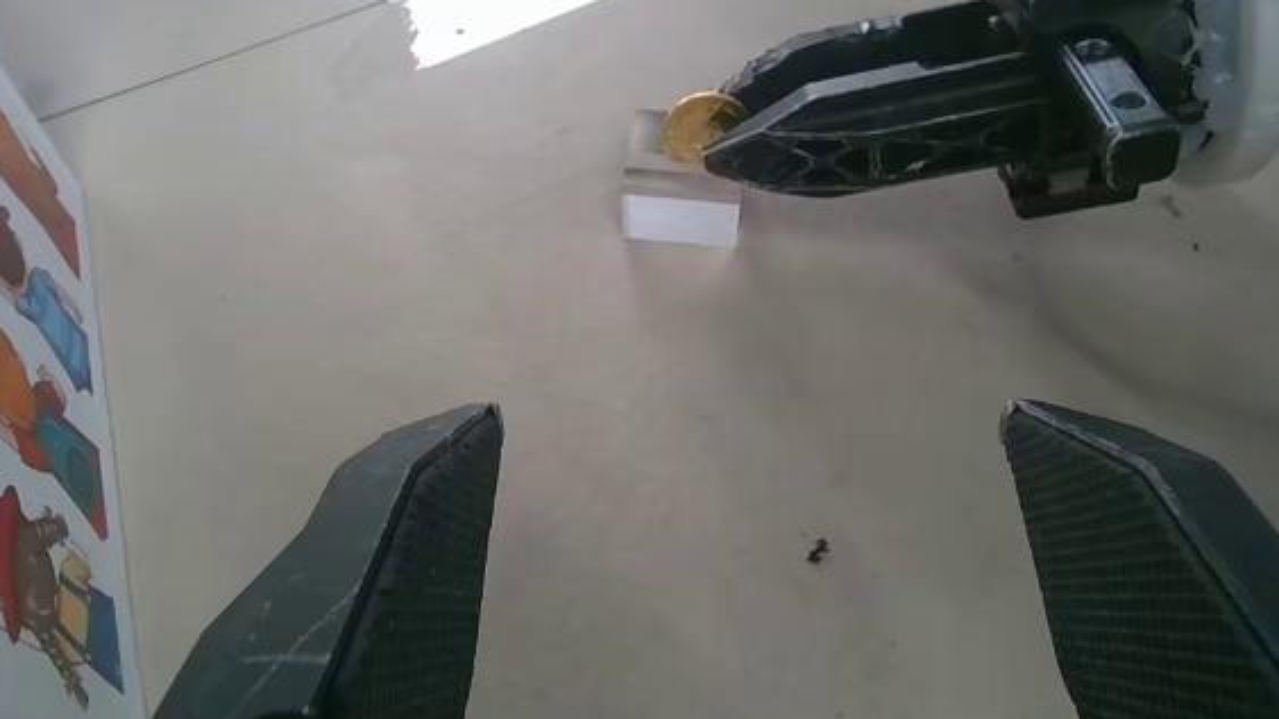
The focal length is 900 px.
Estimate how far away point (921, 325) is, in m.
0.20
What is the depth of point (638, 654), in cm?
16.0
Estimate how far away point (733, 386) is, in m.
0.20
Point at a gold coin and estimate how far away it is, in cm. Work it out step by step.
Location: (695, 125)
Opposite edges: (670, 154), (724, 93)
Apparent size = sqrt((724 - 670)^2 + (154 - 93)^2) = 81 px
Actual size ≈ 1.9 cm
Depth = focal length * actual size / apparent size = 900 * 1.9 / 81 = 21.1 cm
